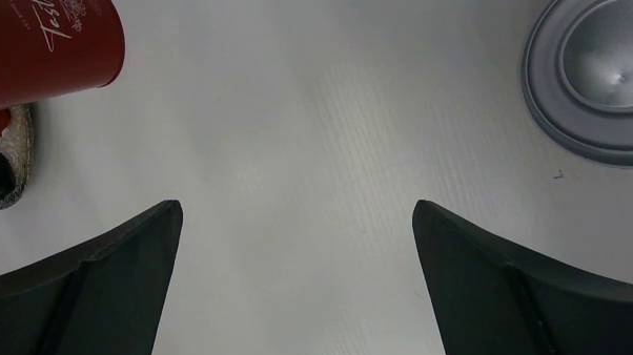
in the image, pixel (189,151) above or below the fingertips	above
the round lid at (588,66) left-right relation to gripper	right
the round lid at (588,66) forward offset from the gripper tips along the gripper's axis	2.8 inches
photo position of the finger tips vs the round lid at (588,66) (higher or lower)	lower
